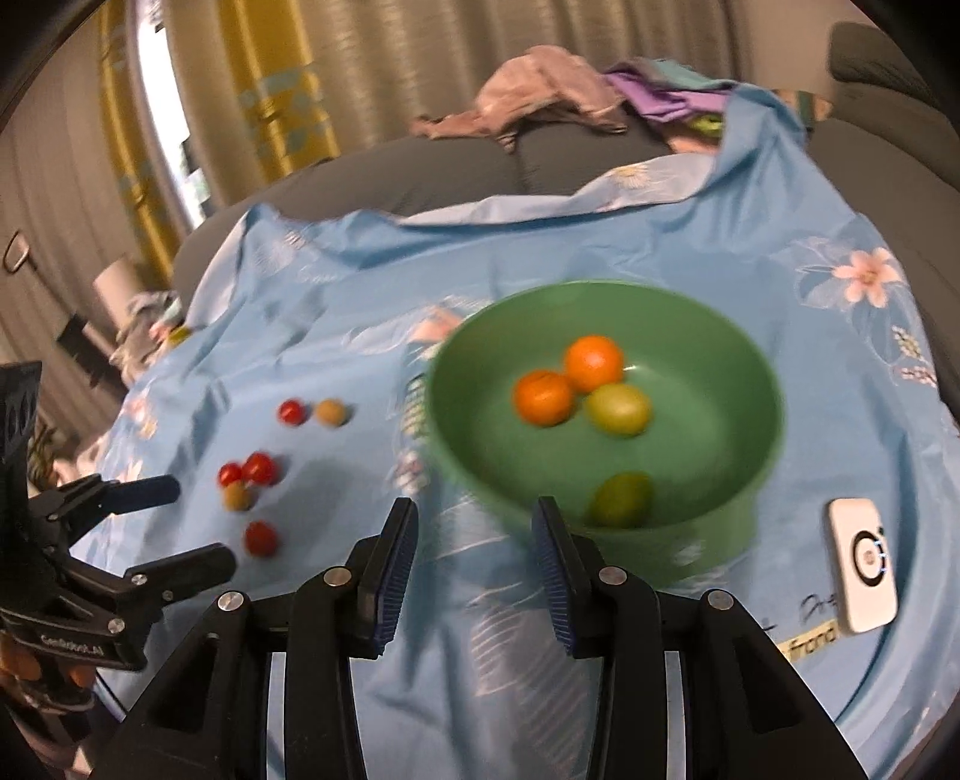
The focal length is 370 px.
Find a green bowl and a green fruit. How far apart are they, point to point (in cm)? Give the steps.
Green bowl: at (708, 450), depth ≈ 21.3 cm
Green fruit: at (618, 410), depth ≈ 23.5 cm
Difference in the image plane ≈ 6.7 cm
Depth difference = 23.5 − 21.3 = 2.2 cm
Distance = √(difference in the image plane² + depth difference²) = √(6.7² + 2.2²) = 7.1 cm
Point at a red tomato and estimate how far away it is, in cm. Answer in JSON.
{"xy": [261, 467], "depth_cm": 26.9}
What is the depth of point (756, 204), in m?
0.39
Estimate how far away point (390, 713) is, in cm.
13.1
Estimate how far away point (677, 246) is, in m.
0.43
